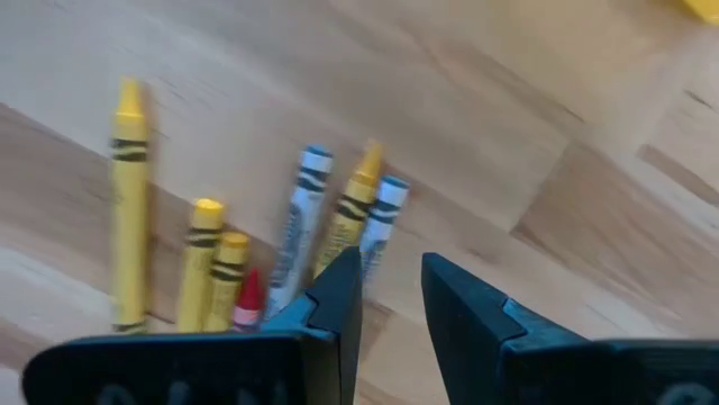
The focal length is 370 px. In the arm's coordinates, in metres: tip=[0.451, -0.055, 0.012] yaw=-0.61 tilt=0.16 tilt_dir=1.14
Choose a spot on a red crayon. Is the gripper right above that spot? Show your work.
Red crayon: at (248, 307)
Where the gripper would land: (397, 247)
Offset right in the picture ≈ -0.050 m
Offset up in the picture ≈ -0.019 m
Picture right, in the arm's axes = (cos(yaw), sin(yaw)) = (cos(-0.61), sin(-0.61)) = (0.820, -0.573)
Picture up, in the arm's axes = (-sin(yaw), cos(yaw)) = (0.573, 0.820)
Move = offset right × picture right + offset up × picture up = -0.050 × (0.820, -0.573) + (-0.019) × (0.573, 0.820) = (-0.052, 0.013) m
New position = tip + move = (0.451, -0.055) + (-0.052, 0.013) = (0.399, -0.042) m
Length of the move = √((-0.052)² + 0.013²) = 0.054 m
Lined up (within 0.02 m)? 0.054 ≥ 0.02, so no
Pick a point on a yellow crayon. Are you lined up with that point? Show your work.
Yellow crayon: at (355, 200)
Where the gripper would land: (397, 247)
Offset right in the picture ≈ -0.014 m
Offset up in the picture ≈ 0.017 m
Picture right, in the arm's axes = (cos(yaw), sin(yaw)) = (cos(-0.61), sin(-0.61)) = (0.820, -0.573)
Picture up, in the arm's axes = (-sin(yaw), cos(yaw)) = (0.573, 0.820)
Move = offset right × picture right + offset up × picture up = -0.014 × (0.820, -0.573) + 0.017 × (0.573, 0.820) = (-0.002, 0.022) m
New position = tip + move = (0.451, -0.055) + (-0.002, 0.022) = (0.449, -0.033) m
Length of the move = √((-0.002)² + 0.022²) = 0.022 m
Lined up (within 0.02 m)? 0.022 ≥ 0.02, so no
